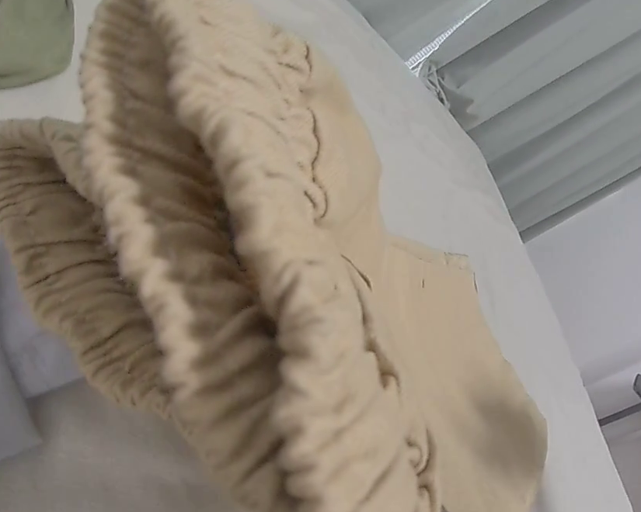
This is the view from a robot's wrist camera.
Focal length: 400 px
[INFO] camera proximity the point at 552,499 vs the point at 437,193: point at 552,499
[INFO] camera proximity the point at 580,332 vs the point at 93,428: point at 93,428
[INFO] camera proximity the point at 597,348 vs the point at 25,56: point at 25,56
